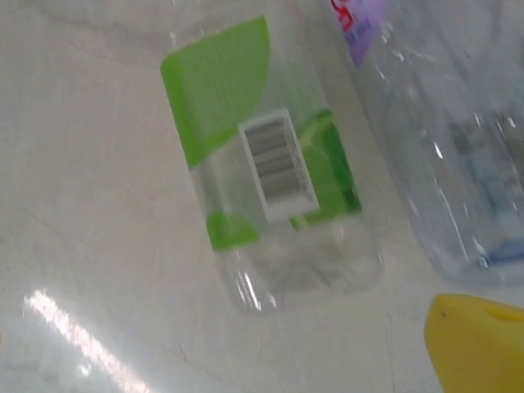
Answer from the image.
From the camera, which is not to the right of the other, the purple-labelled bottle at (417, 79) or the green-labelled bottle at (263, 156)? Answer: The green-labelled bottle
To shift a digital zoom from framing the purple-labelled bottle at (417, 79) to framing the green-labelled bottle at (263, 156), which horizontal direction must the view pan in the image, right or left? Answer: Left
